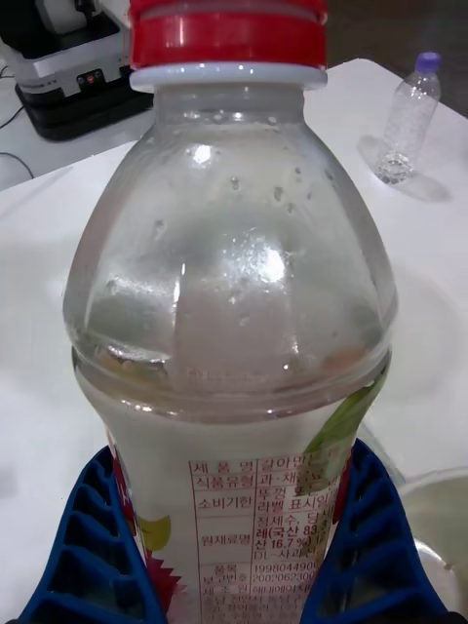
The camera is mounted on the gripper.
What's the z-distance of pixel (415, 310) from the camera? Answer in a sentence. It's about 0.57m away.
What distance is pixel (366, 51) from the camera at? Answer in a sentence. It's about 2.49m away.
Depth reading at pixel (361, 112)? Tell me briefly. Estimated at 0.83m.
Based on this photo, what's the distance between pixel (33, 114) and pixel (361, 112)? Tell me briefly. Roughly 1.85m.
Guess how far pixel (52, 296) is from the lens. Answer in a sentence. I'd say 0.61m.
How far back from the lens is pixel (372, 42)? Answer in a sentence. It's 2.56m away.
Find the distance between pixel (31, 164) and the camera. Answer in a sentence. That's 1.97m.
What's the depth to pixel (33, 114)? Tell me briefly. 1.98m.
